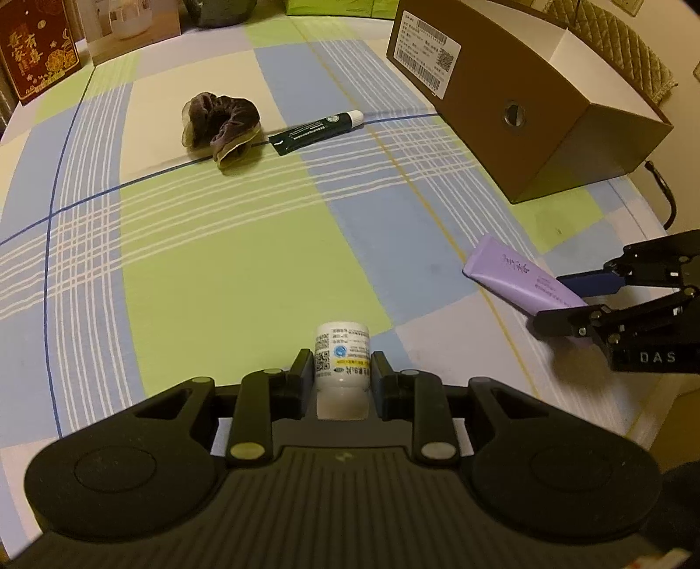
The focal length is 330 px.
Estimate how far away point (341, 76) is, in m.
0.296
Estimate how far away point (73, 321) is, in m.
0.157
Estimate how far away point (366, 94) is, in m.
0.288
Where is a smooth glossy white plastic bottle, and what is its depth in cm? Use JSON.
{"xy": [342, 372], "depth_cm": 13.9}
